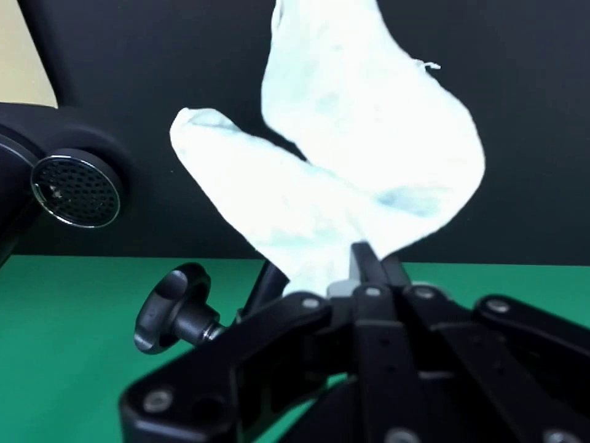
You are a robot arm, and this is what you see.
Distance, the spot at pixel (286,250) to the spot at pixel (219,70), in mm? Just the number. 274
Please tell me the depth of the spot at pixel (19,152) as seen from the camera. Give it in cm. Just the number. 46.3
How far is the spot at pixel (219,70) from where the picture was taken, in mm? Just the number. 407
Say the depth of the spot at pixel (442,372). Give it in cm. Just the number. 10.0
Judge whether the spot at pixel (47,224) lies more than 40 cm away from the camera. yep
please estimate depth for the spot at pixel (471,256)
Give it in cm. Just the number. 54.6
